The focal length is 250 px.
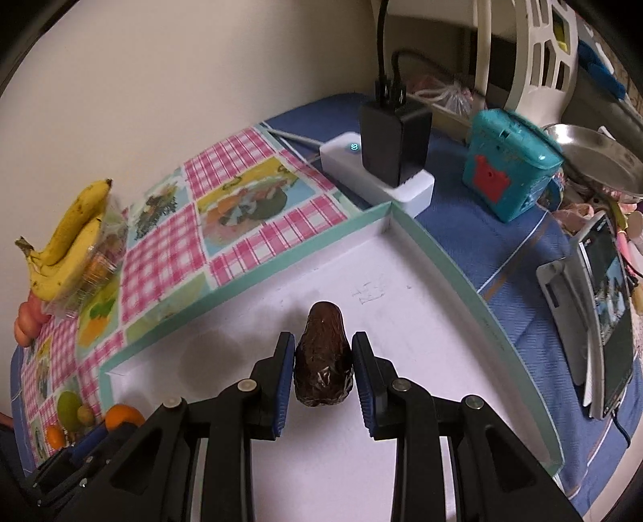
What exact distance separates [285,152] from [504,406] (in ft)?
1.08

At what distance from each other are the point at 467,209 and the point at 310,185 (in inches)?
5.79

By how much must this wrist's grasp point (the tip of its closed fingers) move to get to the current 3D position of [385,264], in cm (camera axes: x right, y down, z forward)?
(4.5, -4.4, 4.3)

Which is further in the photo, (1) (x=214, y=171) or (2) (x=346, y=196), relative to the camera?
(1) (x=214, y=171)

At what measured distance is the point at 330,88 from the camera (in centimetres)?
34.3

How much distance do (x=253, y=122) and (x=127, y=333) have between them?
350 mm

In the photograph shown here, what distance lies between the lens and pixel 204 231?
8.68 inches

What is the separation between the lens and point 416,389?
0.238 feet

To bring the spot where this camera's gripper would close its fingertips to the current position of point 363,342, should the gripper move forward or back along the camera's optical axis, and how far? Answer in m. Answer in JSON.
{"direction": "back", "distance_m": 0.026}

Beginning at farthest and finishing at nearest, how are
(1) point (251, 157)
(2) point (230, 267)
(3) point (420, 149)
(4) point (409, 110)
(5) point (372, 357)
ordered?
(1) point (251, 157) → (2) point (230, 267) → (3) point (420, 149) → (4) point (409, 110) → (5) point (372, 357)

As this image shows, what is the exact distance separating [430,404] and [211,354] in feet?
0.50

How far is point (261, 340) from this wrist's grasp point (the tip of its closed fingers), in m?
0.05

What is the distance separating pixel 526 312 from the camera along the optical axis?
13.4 centimetres

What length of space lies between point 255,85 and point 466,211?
346 millimetres

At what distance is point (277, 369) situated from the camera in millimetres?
87

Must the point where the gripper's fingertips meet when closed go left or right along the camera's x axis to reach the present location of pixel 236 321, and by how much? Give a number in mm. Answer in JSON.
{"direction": "left", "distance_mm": 63}

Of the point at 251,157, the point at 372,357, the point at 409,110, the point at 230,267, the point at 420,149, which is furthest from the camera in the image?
the point at 251,157

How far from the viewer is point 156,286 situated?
0.20 m

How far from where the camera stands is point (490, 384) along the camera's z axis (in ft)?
0.39

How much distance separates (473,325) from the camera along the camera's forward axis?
131 mm

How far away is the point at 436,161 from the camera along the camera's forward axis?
0.23 m

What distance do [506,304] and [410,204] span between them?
10.7cm

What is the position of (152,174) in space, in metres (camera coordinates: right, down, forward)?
(-0.269, -0.163, 0.303)

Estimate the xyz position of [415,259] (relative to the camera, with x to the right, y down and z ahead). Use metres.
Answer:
(0.067, -0.011, 0.165)

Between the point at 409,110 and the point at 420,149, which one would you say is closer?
the point at 409,110

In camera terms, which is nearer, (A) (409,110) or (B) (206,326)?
(A) (409,110)

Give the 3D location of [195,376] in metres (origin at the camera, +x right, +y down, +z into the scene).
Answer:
(-0.093, 0.075, 0.156)
